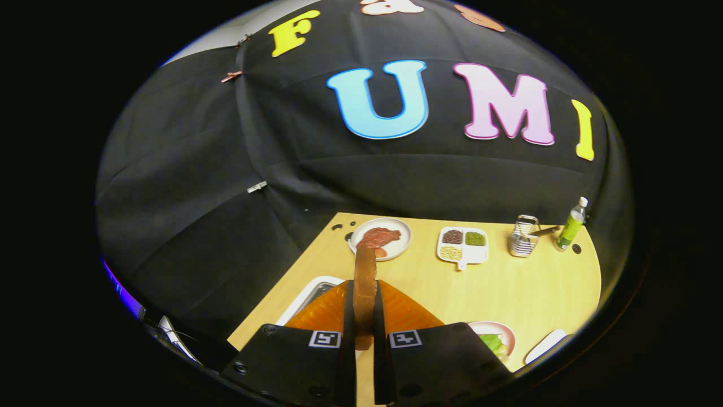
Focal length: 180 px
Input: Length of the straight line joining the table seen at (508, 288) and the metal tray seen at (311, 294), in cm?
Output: 45.3 cm
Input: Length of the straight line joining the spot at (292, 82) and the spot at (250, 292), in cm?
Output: 105.9 cm
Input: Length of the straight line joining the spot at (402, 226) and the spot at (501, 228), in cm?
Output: 35.7 cm
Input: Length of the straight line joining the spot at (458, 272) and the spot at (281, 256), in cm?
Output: 82.9 cm
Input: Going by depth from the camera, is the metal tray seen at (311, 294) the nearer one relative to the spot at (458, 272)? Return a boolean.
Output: True
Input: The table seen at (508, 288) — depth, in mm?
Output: 320 mm
